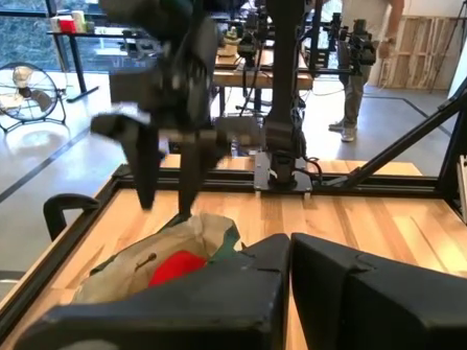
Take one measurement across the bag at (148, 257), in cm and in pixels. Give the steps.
True size: about 16.8 cm
Edge pixels: (80, 285), (234, 224)
Apparent size = sqrt((234 - 80)^2 + (285 - 224)^2) = 166 px
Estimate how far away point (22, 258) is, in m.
1.774
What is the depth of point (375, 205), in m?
0.719
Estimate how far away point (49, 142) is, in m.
3.118
